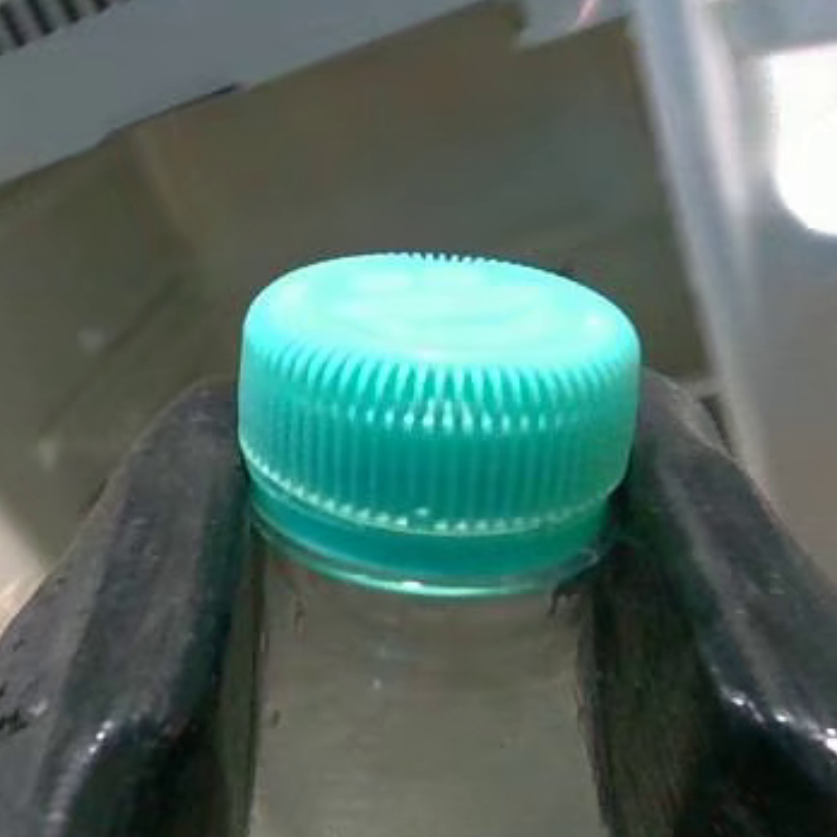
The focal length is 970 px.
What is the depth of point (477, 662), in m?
0.076
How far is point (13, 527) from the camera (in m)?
0.562
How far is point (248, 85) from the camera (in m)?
0.429
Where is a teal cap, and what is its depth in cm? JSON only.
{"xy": [438, 402], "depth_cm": 6.4}
